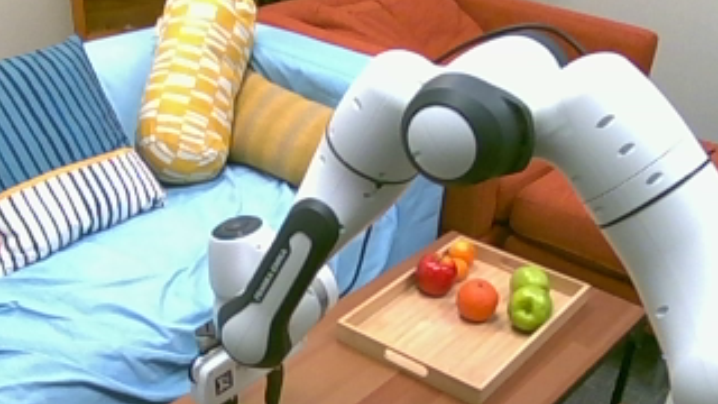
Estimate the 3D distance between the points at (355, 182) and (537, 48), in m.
0.23
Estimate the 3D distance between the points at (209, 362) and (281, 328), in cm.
19.6
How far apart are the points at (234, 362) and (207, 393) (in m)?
0.06
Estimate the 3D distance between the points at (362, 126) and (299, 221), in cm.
12.6
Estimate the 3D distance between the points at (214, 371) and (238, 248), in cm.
18.5
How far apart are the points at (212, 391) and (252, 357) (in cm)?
16.5
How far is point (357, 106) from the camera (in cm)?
91.6
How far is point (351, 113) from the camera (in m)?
0.93
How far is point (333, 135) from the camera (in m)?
0.96
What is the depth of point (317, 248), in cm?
98.2
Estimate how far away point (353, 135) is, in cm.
92.8
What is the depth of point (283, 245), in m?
1.00
